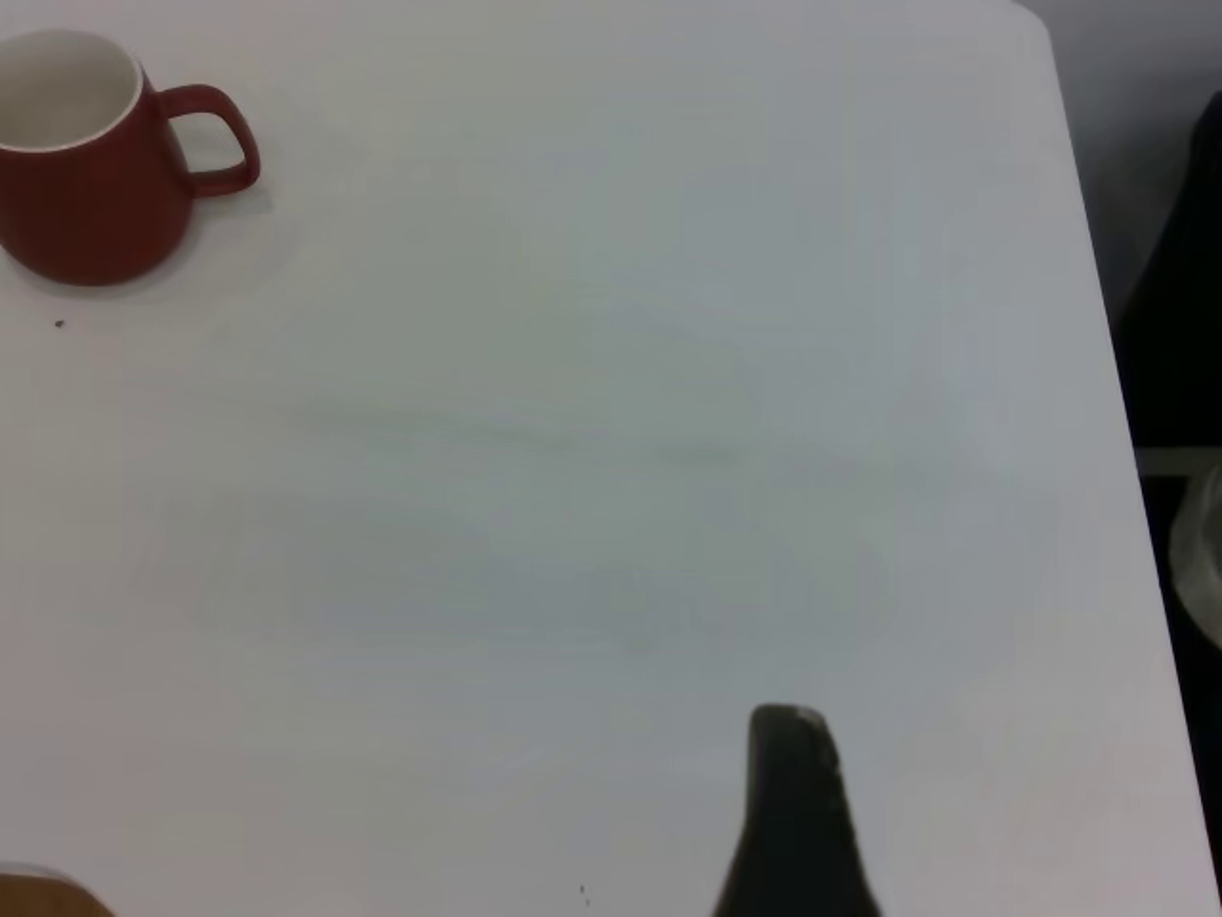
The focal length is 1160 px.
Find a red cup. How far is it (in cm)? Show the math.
Location: (86, 172)
Opposite edges: (130, 54), (130, 279)
Apparent size = 279 − 54 = 225 px
True size ≈ 10.1 cm
Depth = focal length × true size ÷ apparent size = 1160 × 10.1 ÷ 225 = 52.1 cm
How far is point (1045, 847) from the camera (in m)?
0.455
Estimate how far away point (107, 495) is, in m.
0.506
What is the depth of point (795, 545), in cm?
51.4
